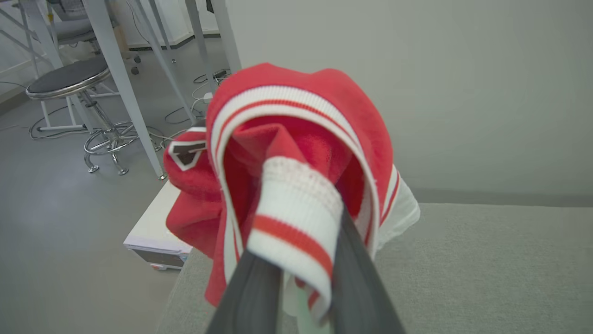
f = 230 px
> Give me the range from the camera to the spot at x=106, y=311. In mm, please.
648
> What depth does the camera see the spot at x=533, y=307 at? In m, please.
0.247
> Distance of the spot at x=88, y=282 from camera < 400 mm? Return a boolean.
False
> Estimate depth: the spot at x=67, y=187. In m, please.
1.061
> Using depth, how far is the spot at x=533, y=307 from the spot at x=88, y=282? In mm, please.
1103
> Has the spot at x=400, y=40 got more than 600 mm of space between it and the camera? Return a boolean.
False
